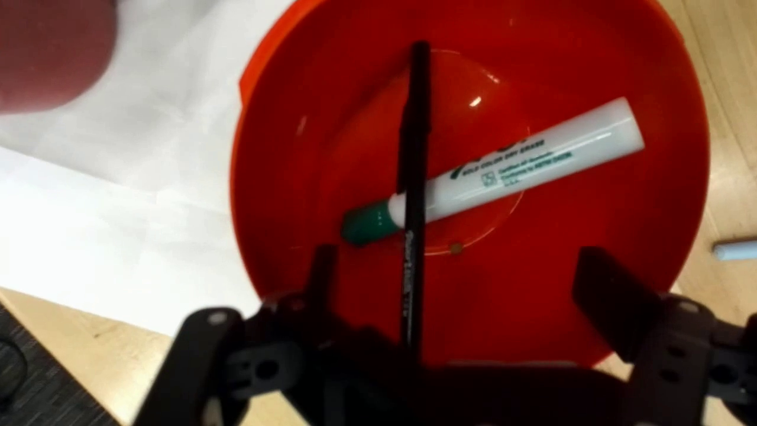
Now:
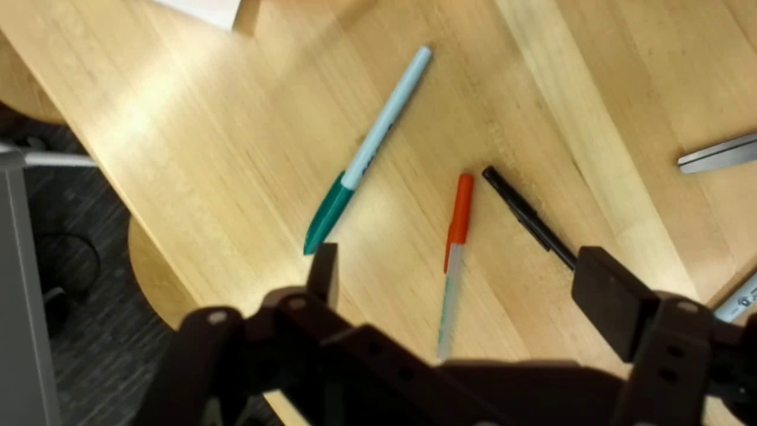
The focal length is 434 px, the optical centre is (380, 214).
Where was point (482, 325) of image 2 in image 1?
out of view
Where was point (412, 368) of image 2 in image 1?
on the gripper
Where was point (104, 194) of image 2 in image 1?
hidden
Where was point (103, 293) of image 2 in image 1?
[30, 400]
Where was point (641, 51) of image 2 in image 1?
out of view
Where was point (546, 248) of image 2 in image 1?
out of view
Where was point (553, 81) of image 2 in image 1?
hidden
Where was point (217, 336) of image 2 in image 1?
on the gripper
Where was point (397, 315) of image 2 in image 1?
out of view
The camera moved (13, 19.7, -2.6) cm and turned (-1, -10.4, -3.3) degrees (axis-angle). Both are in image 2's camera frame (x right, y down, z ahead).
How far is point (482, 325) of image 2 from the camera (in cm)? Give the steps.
Same point in image 1: out of view, so can't triangulate
Estimated depth ≈ 29.1 cm
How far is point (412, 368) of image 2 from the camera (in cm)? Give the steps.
Same point in image 1: it moves with the camera, so can't triangulate
Estimated depth ≈ 8.4 cm
